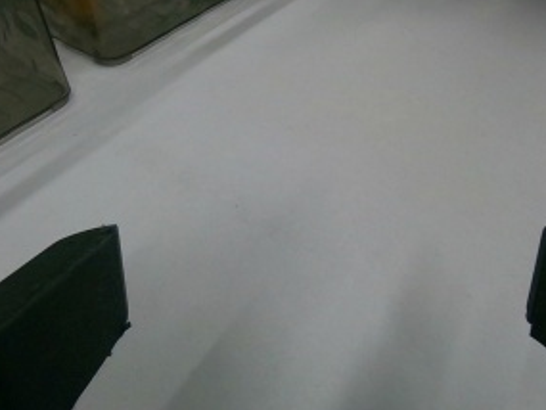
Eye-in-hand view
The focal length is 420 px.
**Question:** Do you think the surface at [487, 288] or the surface at [104, 142] is closer to the camera?
1. the surface at [104, 142] 2. the surface at [487, 288]
**Answer:** 2. the surface at [487, 288]

**Question:** depth of the surface at [294, 200]
1. 0.329 metres 2. 0.166 metres
**Answer:** 2. 0.166 metres

**Question:** Find out if the surface at [447, 165] is farther than 0.25 metres from the camera
1. No 2. Yes
**Answer:** 1. No

**Question:** Is the surface at [71, 311] nearer to the camera than the surface at [273, 347], or the other way round?
1. the surface at [273, 347] 2. the surface at [71, 311]
**Answer:** 2. the surface at [71, 311]

**Question:** Estimate how far from the lens the surface at [129, 393] is.
1. 0.078 metres 2. 0.118 metres
**Answer:** 2. 0.118 metres

